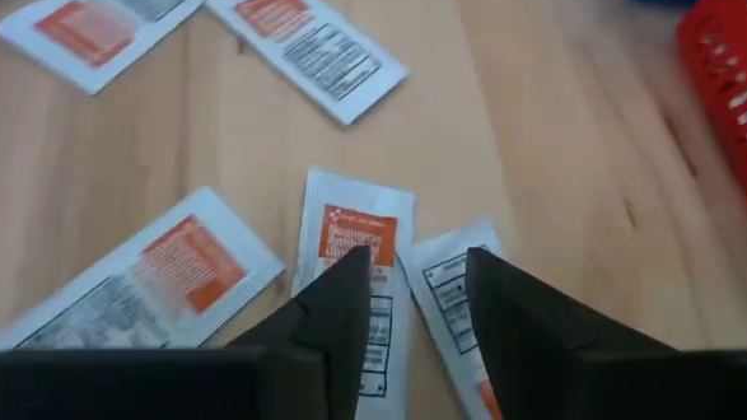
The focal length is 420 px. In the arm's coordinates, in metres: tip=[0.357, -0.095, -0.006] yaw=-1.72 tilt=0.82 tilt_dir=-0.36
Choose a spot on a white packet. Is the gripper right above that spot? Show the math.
White packet: pixel (326, 56)
Going straight down, the gripper lands at: (412, 268)
Error right in the picture ≈ -0.029 m
Error up in the picture ≈ 0.069 m
Picture right, in the arm's axes = (cos(yaw), sin(yaw)) = (cos(-1.72), sin(-1.72)) = (-0.149, -0.989)
Picture up, in the arm's axes = (-sin(yaw), cos(yaw)) = (0.989, -0.149)
Move = error right · picture right + error up · picture up = -0.029 · (-0.149, -0.989) + 0.069 · (0.989, -0.149) = (0.073, 0.018) m
New position = tip + move = (0.357, -0.095) + (0.073, 0.018) = (0.430, -0.077) m
Length of the move = √(0.073² + 0.018²) = 0.075 m
Lined up (within 0.02 m)? 0.075 ≥ 0.02, so no
